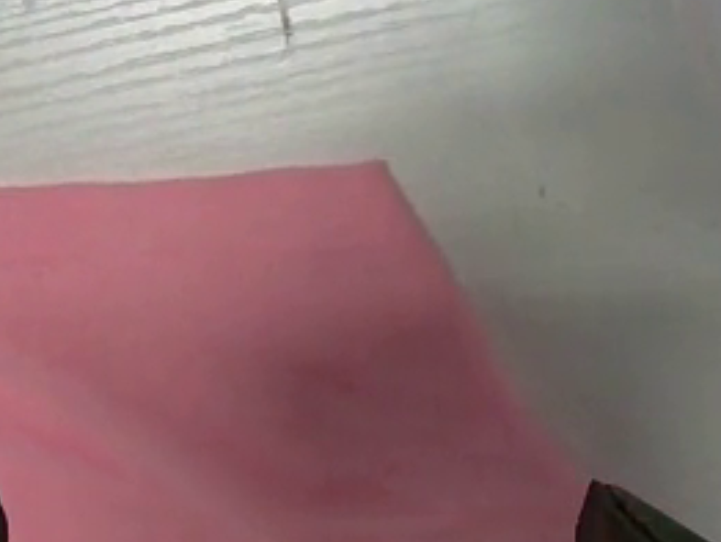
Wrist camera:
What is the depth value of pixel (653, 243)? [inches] 8.8 inches.
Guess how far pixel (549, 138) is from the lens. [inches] 8.7 inches.
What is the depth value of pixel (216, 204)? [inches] 9.0 inches.
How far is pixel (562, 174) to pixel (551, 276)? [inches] 0.8 inches.
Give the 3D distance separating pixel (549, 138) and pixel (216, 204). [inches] 2.7 inches.
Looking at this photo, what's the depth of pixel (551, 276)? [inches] 8.9 inches.
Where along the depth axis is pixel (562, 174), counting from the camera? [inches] 8.7 inches.
